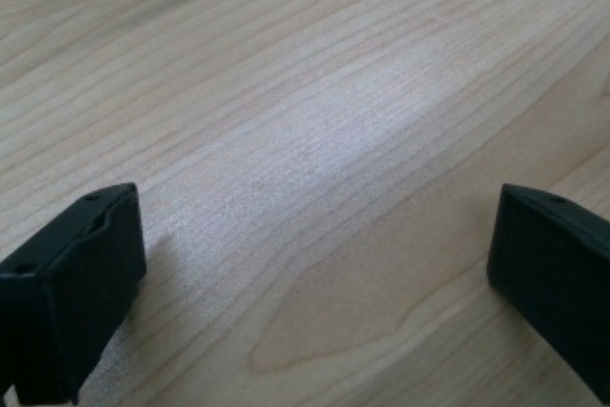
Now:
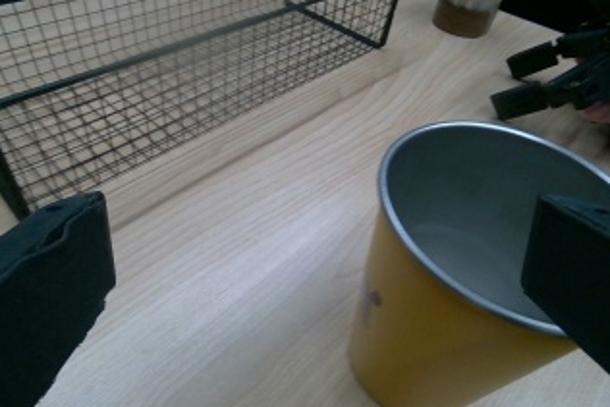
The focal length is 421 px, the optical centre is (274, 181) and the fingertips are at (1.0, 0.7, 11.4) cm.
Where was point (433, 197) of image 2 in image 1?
out of view
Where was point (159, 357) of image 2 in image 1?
[285, 200]
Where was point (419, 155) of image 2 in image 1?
out of view
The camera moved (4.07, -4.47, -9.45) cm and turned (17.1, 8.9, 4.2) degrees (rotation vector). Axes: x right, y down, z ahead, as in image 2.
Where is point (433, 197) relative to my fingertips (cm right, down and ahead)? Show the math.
In image 1: out of view, so can't triangulate
Estimated depth ≈ 17.8 cm
Right of the camera = (x - centre x) × depth / focal length = (433 - 274) × 17.8 / 421 = 6.7 cm
Down from the camera = (y - centre y) × depth / focal length = (197 - 181) × 17.8 / 421 = 0.7 cm
Offset = (right, down, depth) - fingertips = (6.7, 0.7, 17.8) - (1.0, 0.7, 11.4) = (5.7, 0.0, 6.4) cm
Would the fingertips close on that exact spot? no
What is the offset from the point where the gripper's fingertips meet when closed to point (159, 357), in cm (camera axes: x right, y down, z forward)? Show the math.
In image 1: (285, 200)
Lens distortion: small
Without the rotation = (285, 200) rotated by (-17.1, -8.9, -4.2) degrees = (224, 334)
Parallax in x = 224 - 159 = 65 px
Pixels from centre = 224 - 274 = -50 px
Depth = (focal length × move right - pixels from centre × move ahead) / parallax = (421 × 4.07 - (-50) × (-9.45)) / 65 = (1713.47 - 472.5) / 65 = 1240.97 / 65 = 19.1 cm
Right of the camera = (x - centre x) × depth / focal length = (159 - 274) × 19.1 / 421 = -5.2 cm
Down from the camera = (y - centre y) × depth / focal length = (357 - 181) × 19.1 / 421 = 8.0 cm
Offset = (right, down, depth) - fingertips = (-5.2, 8.0, 19.1) - (1.0, 0.7, 11.4) = (-6.2, 7.3, 7.7) cm
Would the fingertips close on that exact spot? no
